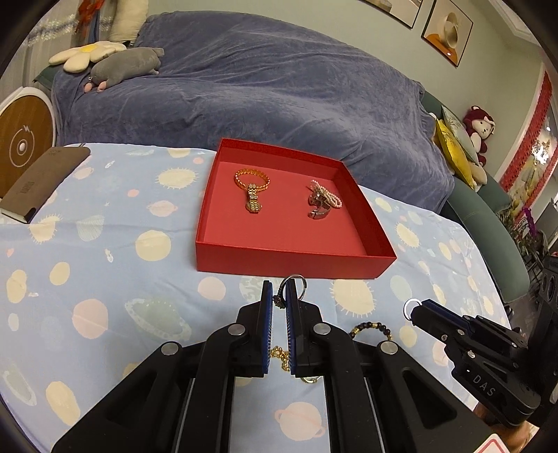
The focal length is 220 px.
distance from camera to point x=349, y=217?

around 36.2 centimetres

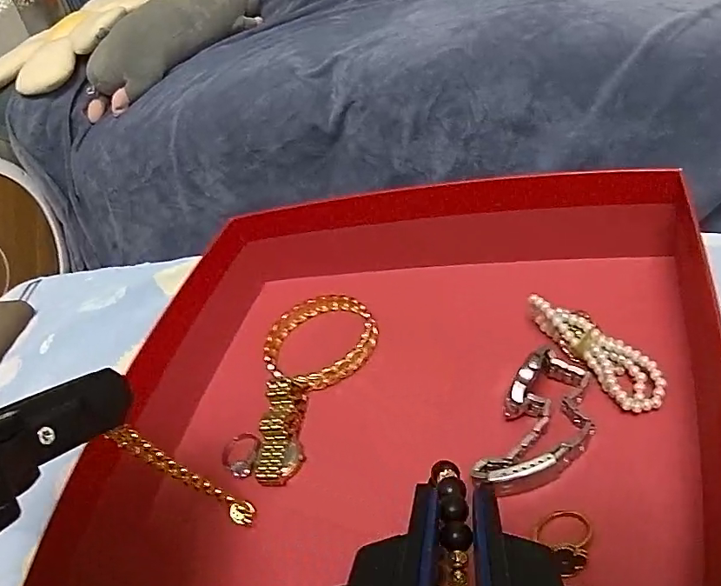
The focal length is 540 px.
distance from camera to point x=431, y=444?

around 20.0 centimetres

